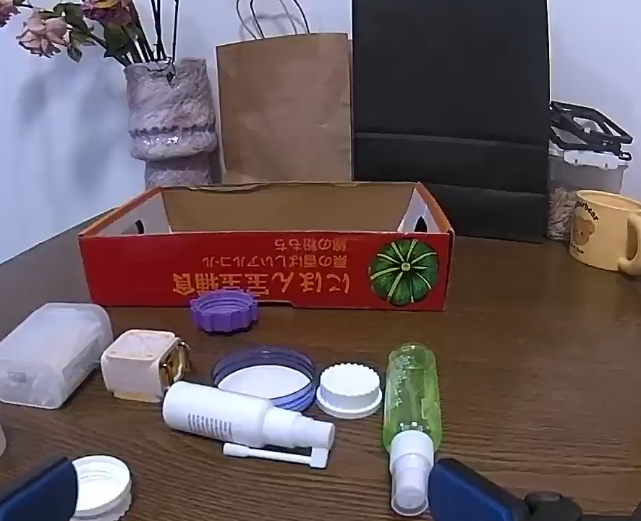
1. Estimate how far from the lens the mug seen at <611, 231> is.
Roughly 56.7 centimetres from the viewpoint.
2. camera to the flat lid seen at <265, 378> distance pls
Close to 35.3 centimetres.
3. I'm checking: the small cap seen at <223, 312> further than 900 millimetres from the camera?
No.
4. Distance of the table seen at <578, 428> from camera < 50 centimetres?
Yes.
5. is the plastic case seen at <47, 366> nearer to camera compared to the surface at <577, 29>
Yes.
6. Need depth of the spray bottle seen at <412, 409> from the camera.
It's roughly 27.5 centimetres from the lens.
